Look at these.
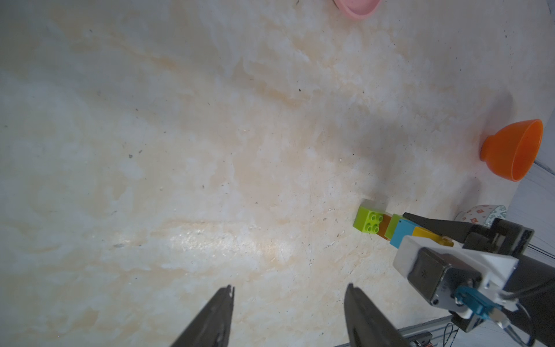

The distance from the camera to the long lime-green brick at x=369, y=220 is 0.281 metres.
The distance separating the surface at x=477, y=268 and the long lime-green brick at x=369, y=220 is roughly 0.137 metres.
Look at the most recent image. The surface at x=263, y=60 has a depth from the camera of 0.182 metres.
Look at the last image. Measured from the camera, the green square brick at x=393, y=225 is 0.269 metres away.
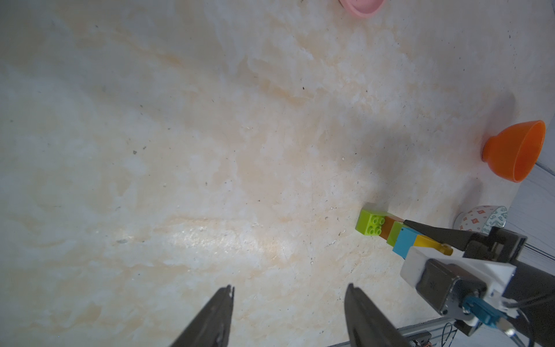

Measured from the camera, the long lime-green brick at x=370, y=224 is 0.280 metres away.
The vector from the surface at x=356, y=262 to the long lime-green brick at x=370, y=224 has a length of 0.077 metres.
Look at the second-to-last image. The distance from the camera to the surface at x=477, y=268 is 0.146 metres.
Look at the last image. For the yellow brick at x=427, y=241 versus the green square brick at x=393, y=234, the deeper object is the green square brick.
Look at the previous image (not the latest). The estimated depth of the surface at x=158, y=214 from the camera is 0.177 metres.
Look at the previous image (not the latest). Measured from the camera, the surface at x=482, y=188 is 0.455 metres away.
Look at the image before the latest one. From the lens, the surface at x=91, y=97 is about 0.140 metres away.
